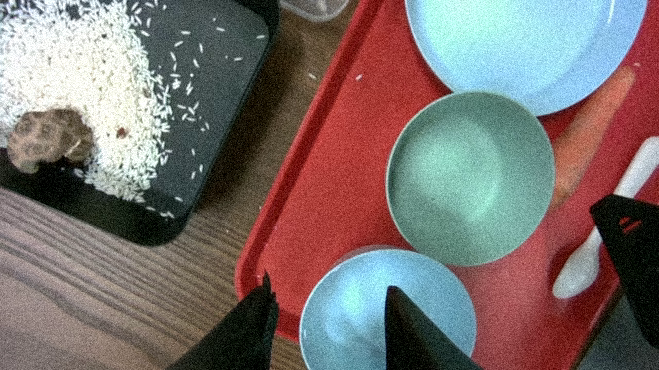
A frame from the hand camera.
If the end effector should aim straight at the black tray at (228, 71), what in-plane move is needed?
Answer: Left: 7.4 cm and up: 4.1 cm
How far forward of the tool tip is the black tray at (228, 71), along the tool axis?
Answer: 18.3 cm
